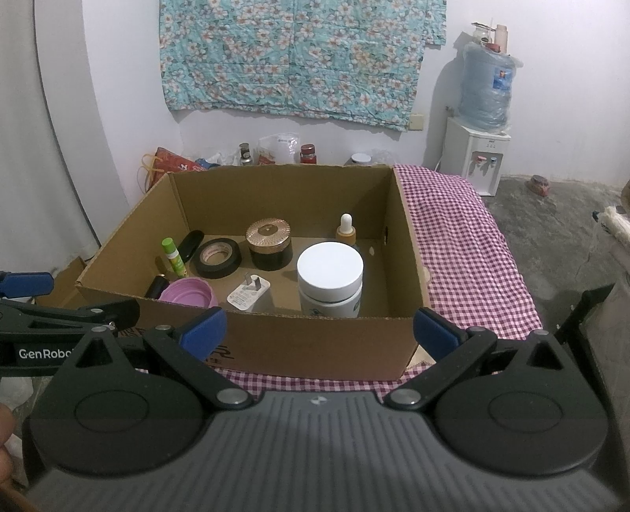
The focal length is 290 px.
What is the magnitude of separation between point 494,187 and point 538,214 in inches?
12.02

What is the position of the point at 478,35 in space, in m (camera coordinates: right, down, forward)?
(0.796, -1.028, 1.053)

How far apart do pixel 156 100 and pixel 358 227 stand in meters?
1.299

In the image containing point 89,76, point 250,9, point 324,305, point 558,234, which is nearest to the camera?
point 324,305

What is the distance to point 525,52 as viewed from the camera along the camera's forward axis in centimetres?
108.3

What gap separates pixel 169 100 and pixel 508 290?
159.7 centimetres

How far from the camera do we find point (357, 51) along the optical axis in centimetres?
122.5

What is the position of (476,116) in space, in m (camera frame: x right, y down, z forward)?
(0.782, -0.620, 1.237)

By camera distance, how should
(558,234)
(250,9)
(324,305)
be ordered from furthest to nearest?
1. (558,234)
2. (250,9)
3. (324,305)

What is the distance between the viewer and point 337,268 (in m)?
0.246

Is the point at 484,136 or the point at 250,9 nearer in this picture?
the point at 250,9

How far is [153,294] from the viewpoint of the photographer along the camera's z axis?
32.4 cm

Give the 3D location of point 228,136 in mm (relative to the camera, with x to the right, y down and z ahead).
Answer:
(-486, -570, 1489)

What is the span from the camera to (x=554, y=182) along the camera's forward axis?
1.592 m

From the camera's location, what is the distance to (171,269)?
381 mm

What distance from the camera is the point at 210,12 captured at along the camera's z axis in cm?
103.5

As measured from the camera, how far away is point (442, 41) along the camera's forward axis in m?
1.157

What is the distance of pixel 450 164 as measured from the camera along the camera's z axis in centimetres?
148.3

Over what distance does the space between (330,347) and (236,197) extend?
10.57 inches

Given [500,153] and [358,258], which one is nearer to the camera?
[358,258]

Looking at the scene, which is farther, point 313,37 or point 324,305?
point 313,37

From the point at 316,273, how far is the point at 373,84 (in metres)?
1.390

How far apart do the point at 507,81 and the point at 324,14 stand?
918 mm
